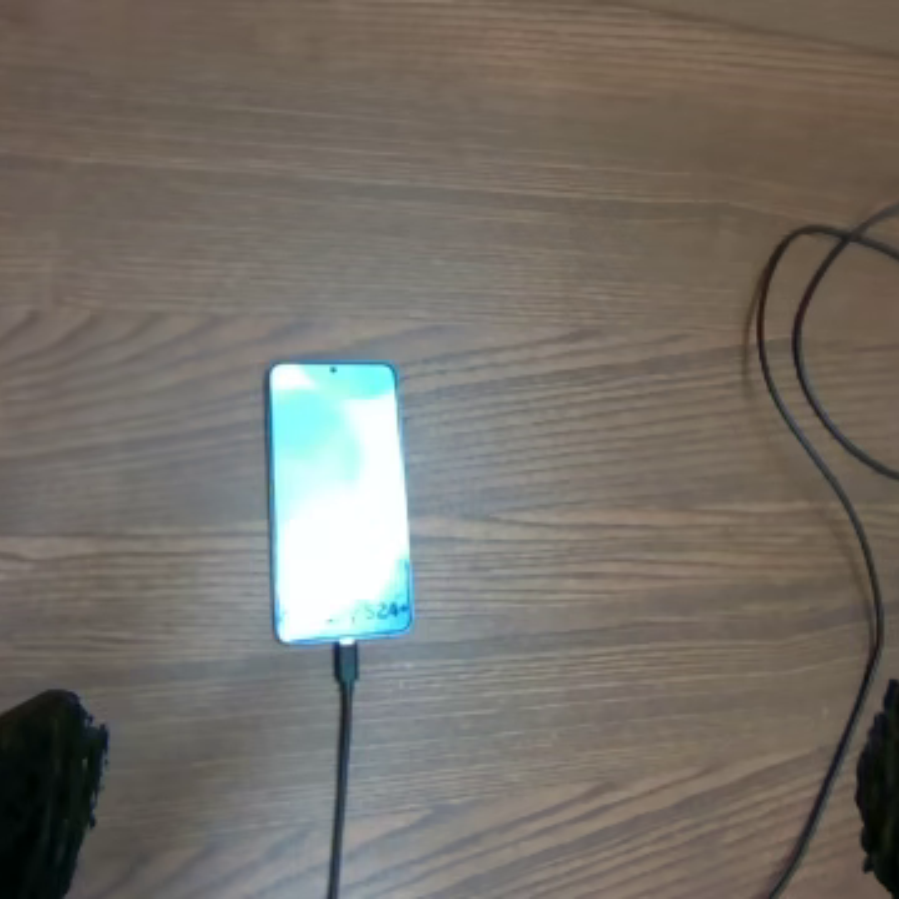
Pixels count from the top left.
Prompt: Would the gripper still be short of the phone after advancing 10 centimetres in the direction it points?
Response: Yes.

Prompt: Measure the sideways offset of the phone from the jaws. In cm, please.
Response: Left by 8.9 centimetres.

